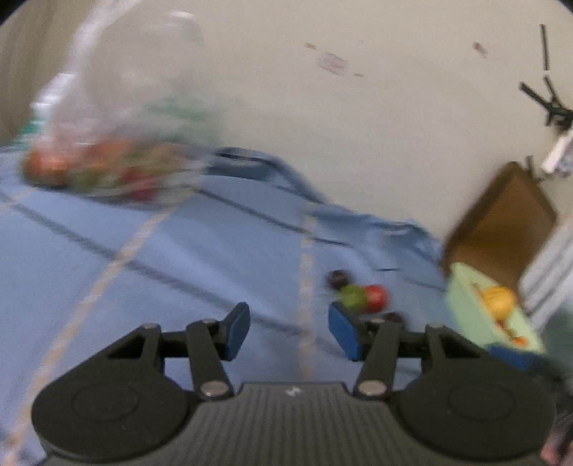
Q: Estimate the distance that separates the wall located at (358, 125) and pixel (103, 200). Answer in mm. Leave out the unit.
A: 332
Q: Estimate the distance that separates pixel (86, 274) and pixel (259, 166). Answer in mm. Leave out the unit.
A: 269
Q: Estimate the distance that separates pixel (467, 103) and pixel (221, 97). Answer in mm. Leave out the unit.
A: 376
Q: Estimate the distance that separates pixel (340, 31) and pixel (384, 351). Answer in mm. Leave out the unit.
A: 365
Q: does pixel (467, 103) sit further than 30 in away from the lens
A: Nope
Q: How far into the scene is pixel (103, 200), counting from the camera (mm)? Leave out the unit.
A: 202
